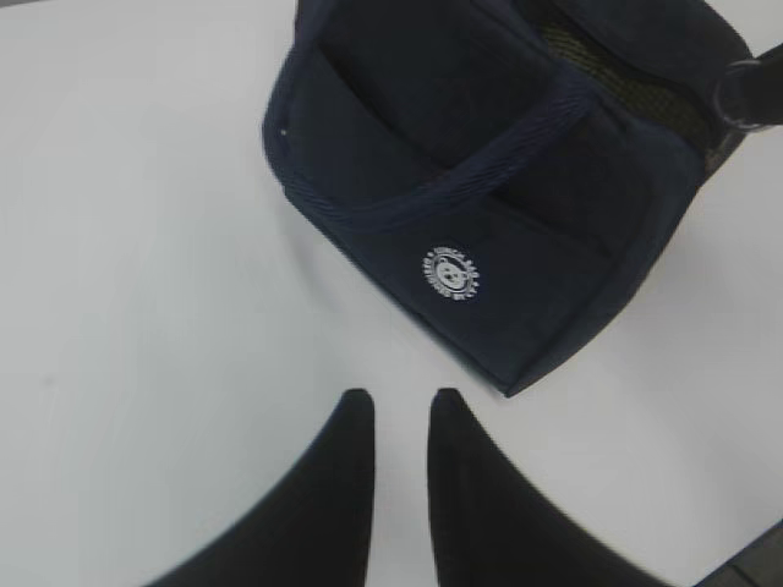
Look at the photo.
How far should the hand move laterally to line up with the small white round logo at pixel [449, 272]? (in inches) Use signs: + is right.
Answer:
1.0
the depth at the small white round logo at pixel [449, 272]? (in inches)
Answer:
12.2
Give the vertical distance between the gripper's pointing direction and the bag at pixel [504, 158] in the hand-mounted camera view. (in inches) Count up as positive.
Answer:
1.1
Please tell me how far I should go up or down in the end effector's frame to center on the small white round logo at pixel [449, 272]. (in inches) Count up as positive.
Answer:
-1.5
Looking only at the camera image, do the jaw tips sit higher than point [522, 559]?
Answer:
yes
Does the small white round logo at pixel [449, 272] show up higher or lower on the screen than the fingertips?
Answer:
higher
